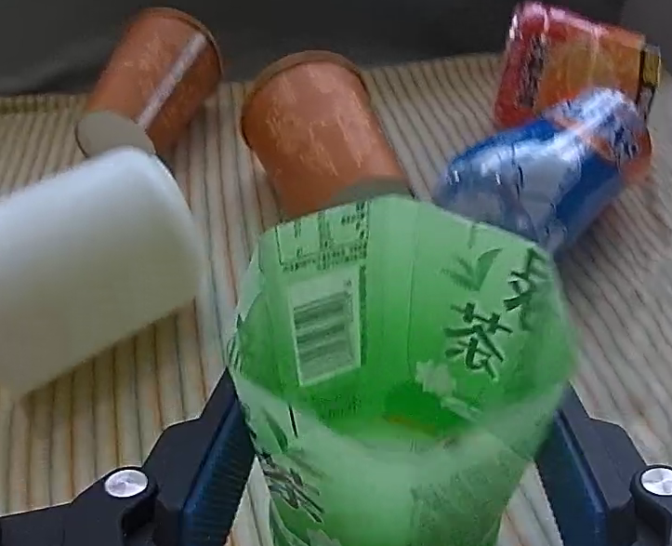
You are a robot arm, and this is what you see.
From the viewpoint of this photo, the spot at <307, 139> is 9.8 in away.
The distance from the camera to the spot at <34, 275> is 7.0 in.
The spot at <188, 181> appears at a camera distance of 12.2 in.
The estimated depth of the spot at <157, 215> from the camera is 8.0 in.
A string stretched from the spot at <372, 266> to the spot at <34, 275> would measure 5.0 in.
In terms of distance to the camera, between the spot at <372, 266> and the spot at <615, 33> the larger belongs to the spot at <615, 33>.
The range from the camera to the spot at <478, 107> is 14.8 in.
